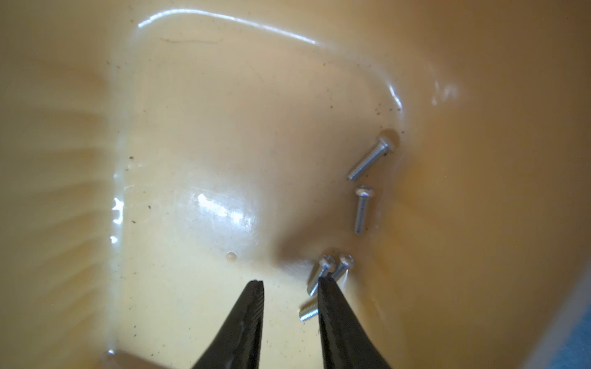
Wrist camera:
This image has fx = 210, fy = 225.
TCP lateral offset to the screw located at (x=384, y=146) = Right 44 mm.
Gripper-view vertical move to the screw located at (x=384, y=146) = Up.
